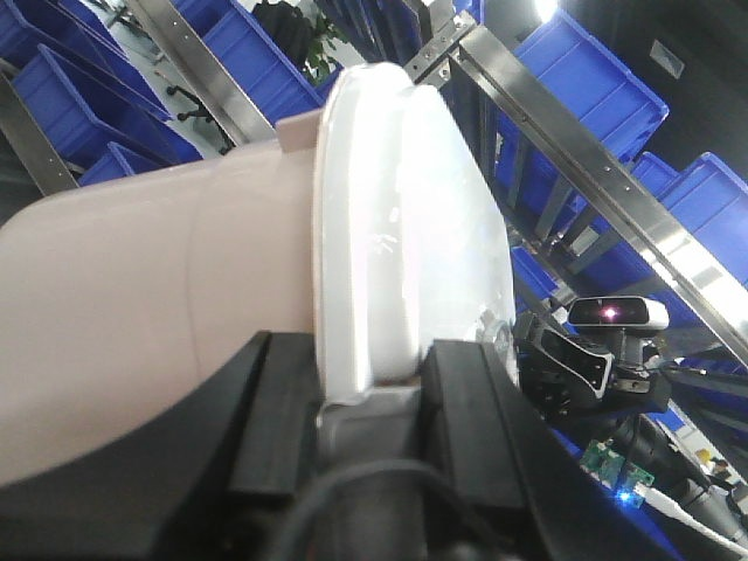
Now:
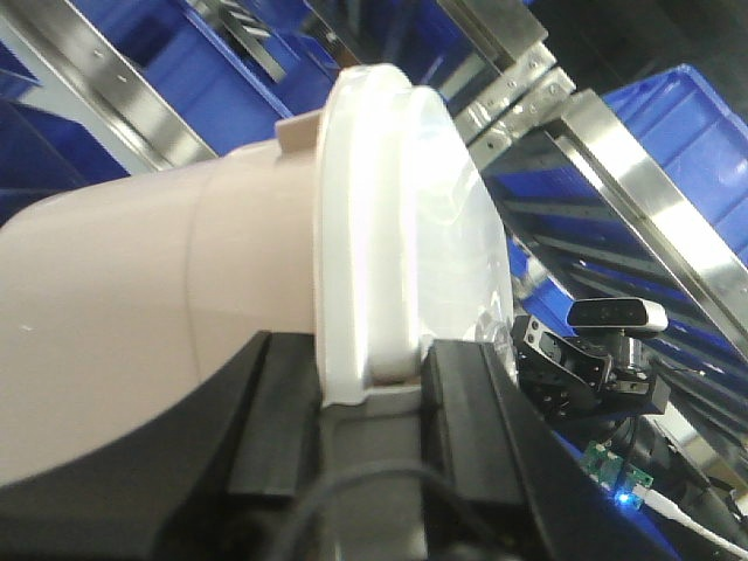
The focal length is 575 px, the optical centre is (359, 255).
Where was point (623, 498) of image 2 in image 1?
[624, 497]
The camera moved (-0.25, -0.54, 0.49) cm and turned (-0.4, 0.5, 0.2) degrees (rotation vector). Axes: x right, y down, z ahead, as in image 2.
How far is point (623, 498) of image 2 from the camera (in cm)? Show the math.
Match in image 1: (624, 497)
Lens distortion: small
With the camera's turn undone = (624, 497) rotated by (0.4, -0.5, -0.2) degrees = (618, 490)
Disparity in y = 490 - 498 = -8 px, too small to triangulate
Depth: about 42.3 cm
